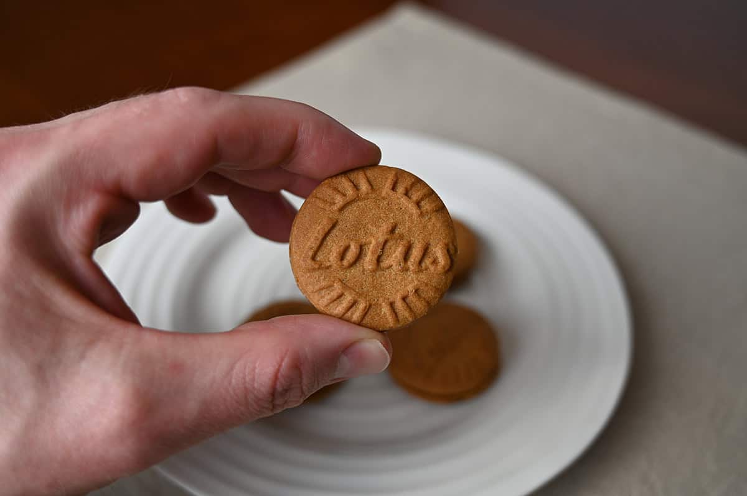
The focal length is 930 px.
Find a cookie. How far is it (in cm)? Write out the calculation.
Position in the image: (373, 247)
Edge pixels: (291, 230), (453, 265)
Apparent span = sqrt((453 - 291)^2 + (265 - 230)^2) = 166 px
Real span: about 4.4 cm
Distance from the camera = focal length * real span / apparent span = 930 * 4.4 / 166 = 24.7 cm
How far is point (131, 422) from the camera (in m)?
0.213
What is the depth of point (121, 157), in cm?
23.2
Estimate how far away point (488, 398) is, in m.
0.288
